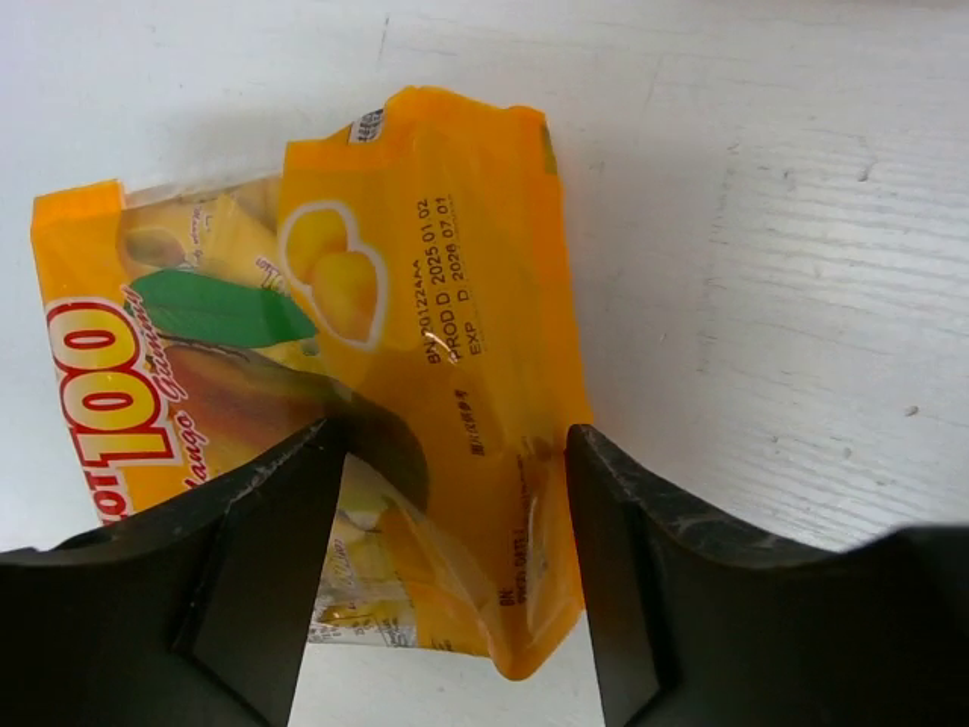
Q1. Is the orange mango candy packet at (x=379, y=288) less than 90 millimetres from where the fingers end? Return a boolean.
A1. True

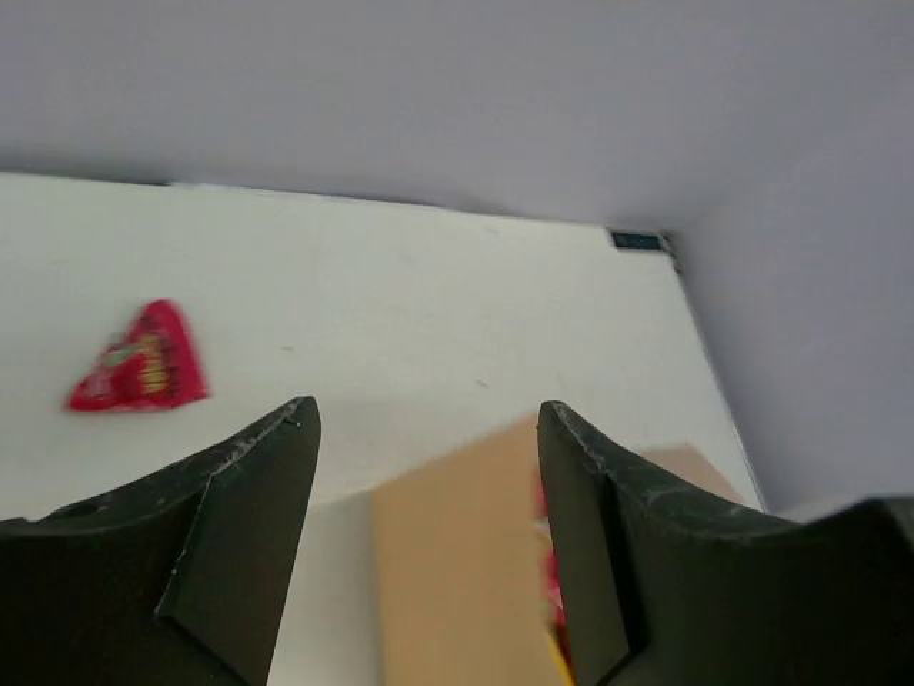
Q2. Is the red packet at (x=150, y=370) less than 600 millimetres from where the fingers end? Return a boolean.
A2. True

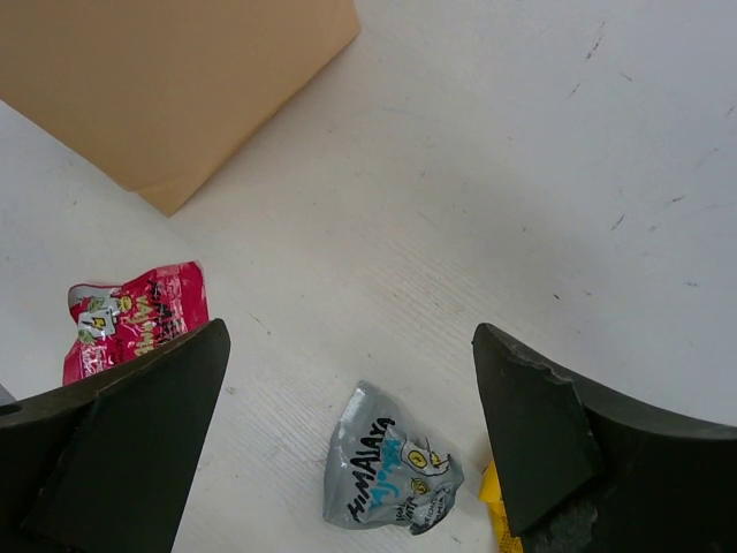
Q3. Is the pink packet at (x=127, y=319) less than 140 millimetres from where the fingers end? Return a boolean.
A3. False

